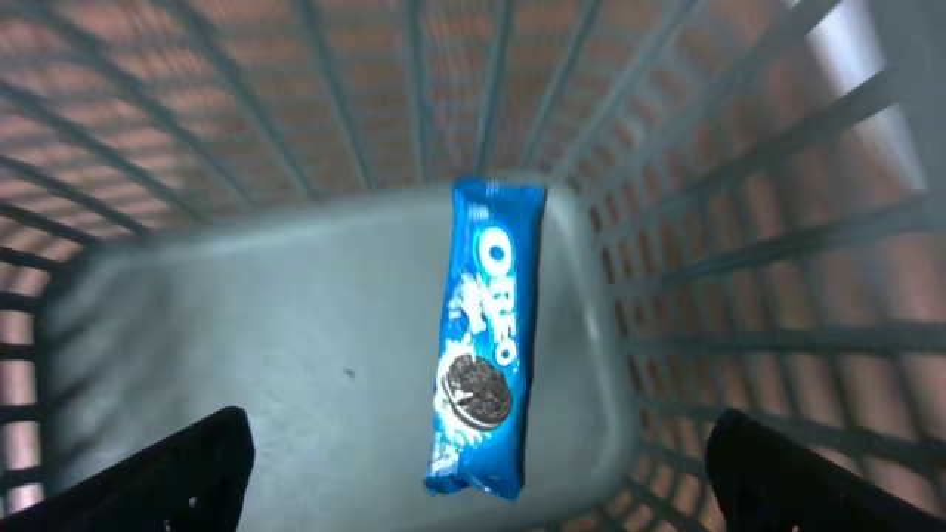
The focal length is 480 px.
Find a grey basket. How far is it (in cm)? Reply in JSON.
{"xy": [201, 111], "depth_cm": 20.7}
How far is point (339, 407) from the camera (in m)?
0.315
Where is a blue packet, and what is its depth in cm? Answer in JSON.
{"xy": [488, 322], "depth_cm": 32.0}
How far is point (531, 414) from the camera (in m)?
0.330
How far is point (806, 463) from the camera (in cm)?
7.0
